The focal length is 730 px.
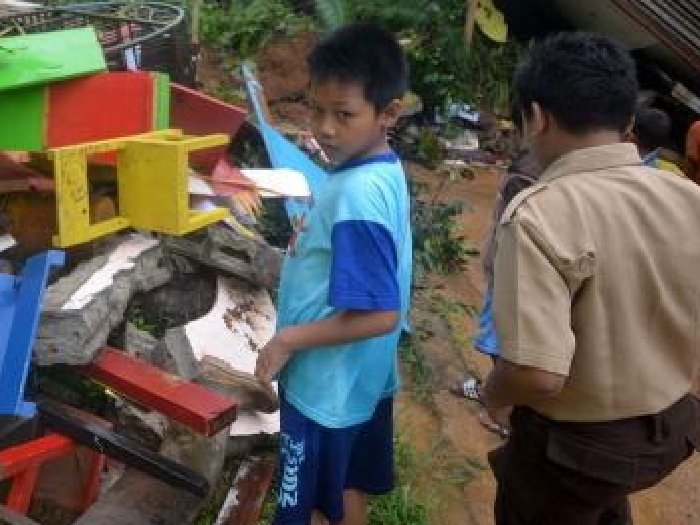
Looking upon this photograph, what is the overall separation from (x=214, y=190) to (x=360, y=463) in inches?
76.6

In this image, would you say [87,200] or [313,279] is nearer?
[313,279]

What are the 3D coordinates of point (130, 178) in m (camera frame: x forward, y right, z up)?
(2.99, -0.93, 0.35)

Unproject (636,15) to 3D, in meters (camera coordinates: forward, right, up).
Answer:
(8.31, 3.07, 2.68)

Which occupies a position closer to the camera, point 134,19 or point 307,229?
point 307,229

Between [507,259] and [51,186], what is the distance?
204 centimetres

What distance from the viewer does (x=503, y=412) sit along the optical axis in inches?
69.9

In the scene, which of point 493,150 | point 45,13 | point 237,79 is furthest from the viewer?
point 493,150

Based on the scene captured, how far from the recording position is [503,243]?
1517 mm

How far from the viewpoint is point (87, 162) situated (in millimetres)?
2928

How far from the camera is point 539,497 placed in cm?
177

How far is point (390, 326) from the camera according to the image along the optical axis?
1.74 meters

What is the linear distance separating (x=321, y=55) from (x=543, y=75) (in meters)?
0.53

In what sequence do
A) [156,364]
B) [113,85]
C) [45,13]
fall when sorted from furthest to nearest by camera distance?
1. [45,13]
2. [113,85]
3. [156,364]

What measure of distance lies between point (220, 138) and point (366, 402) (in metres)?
1.89

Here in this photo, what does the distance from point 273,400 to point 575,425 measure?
120 cm

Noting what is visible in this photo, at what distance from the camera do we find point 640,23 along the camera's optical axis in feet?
27.5

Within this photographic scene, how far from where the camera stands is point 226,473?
2.72 metres

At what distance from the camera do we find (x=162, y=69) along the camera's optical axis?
14.9ft

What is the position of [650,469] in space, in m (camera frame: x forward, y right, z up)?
(1.71, 0.66, -0.46)

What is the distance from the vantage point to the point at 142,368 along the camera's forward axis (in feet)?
8.05

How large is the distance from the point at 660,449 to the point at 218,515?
141 centimetres
